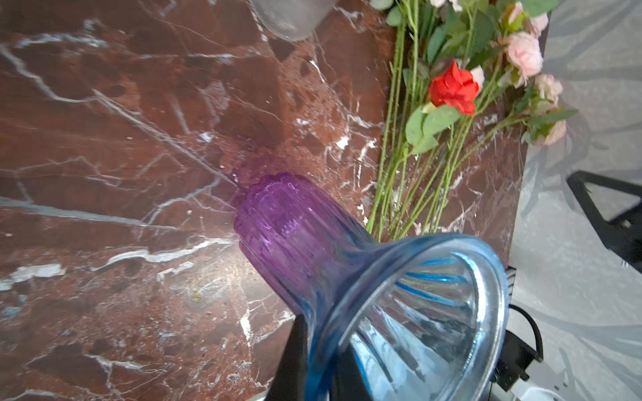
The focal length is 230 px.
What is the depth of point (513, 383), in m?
0.390
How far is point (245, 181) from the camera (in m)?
0.270
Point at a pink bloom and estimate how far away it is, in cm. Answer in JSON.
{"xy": [522, 50], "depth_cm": 32.5}
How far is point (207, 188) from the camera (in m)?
0.252
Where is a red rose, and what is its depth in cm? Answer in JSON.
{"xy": [453, 89], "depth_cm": 29.8}
